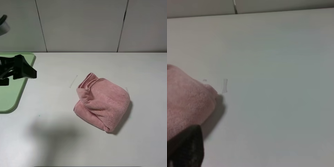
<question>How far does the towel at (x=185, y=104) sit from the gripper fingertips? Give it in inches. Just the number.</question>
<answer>11.9</answer>
